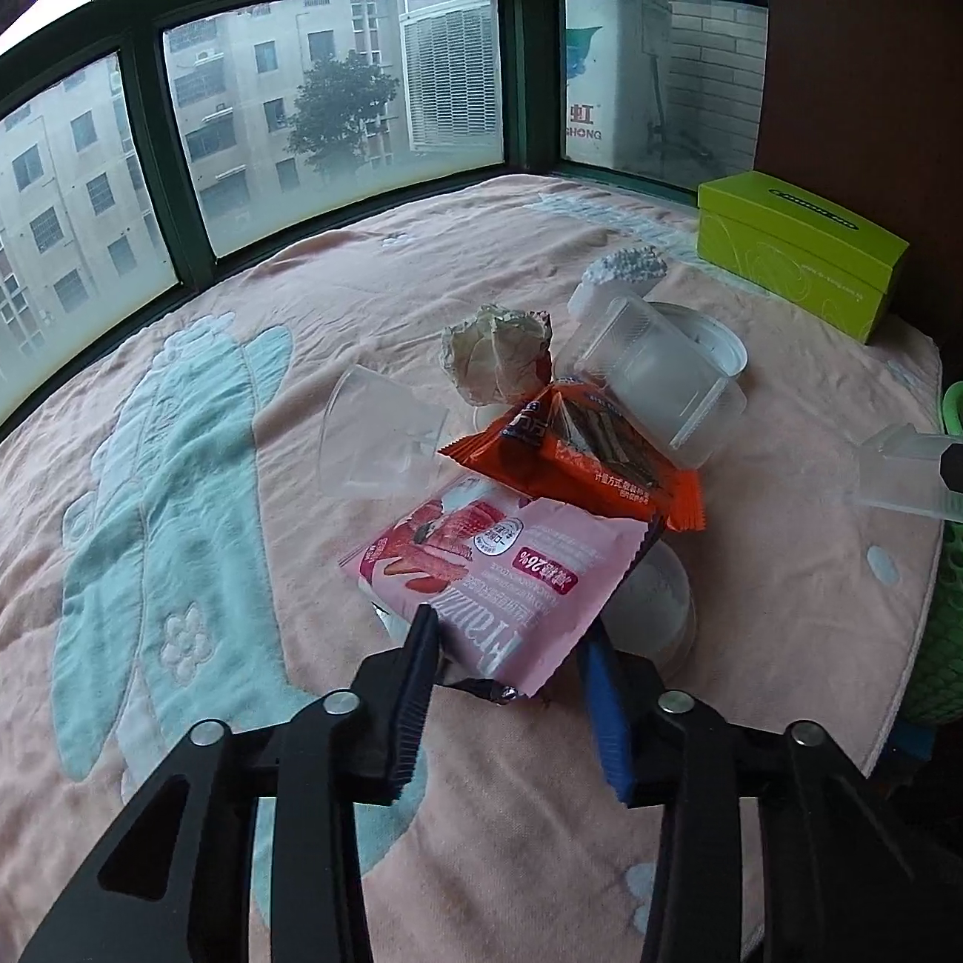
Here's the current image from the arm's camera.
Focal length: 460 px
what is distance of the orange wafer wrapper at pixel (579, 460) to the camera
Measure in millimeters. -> 163 millimeters.
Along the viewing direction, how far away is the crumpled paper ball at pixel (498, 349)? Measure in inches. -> 7.7 inches.
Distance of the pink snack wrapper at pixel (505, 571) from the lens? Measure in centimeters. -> 12.6 centimeters.
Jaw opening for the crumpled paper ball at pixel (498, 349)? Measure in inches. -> 2.0 inches.
